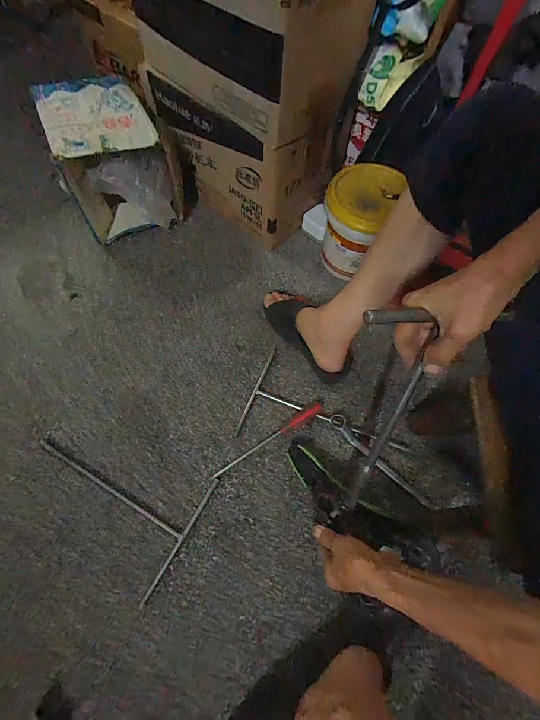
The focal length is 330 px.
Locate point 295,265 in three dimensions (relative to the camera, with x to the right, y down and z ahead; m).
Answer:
(0.060, -0.219, 0.770)

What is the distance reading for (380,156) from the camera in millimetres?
757

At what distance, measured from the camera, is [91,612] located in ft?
1.55

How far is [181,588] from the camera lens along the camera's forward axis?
490mm

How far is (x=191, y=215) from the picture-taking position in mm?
781

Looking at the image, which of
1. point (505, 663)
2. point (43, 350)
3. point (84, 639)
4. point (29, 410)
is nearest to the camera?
point (505, 663)

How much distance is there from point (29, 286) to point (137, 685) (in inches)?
29.12

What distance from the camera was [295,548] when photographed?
1.689 feet

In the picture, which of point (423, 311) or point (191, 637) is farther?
point (191, 637)

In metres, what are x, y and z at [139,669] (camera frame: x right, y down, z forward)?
(-0.174, 0.413, 0.441)

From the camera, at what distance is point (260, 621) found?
479mm

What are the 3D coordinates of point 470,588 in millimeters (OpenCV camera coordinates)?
(181, 207, 299)

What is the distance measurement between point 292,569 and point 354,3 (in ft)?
2.88

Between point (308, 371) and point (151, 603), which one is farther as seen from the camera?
point (308, 371)

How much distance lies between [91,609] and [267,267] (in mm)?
680

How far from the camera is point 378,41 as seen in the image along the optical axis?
573 millimetres

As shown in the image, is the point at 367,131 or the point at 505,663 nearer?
the point at 505,663

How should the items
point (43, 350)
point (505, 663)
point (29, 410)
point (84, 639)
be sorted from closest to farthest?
1. point (505, 663)
2. point (84, 639)
3. point (29, 410)
4. point (43, 350)

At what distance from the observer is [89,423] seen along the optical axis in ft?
1.95

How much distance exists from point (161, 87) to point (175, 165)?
0.524 feet

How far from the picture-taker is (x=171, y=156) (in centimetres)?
68.8

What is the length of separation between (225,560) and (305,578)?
0.12 m

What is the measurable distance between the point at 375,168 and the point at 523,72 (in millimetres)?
245
